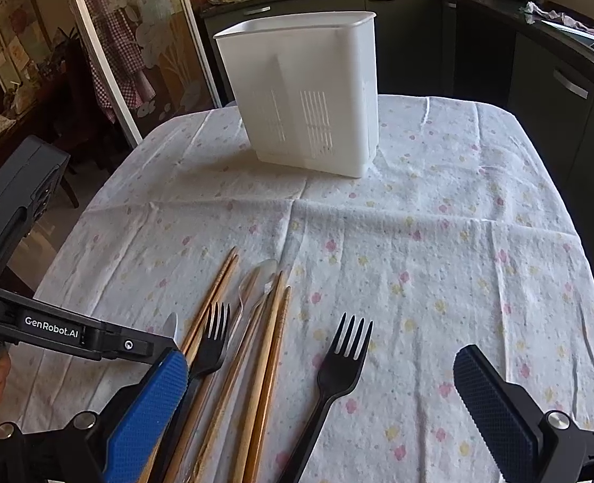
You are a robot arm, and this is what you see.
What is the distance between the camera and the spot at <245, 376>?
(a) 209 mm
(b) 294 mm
a
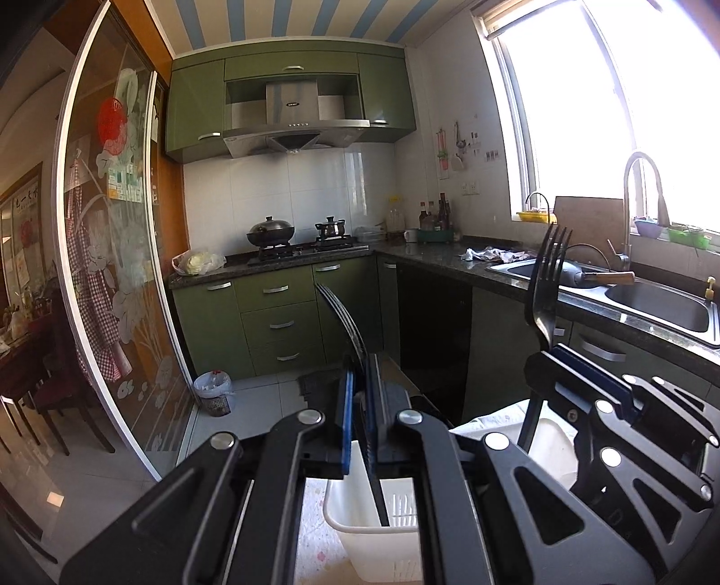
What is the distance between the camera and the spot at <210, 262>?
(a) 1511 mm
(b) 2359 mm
a
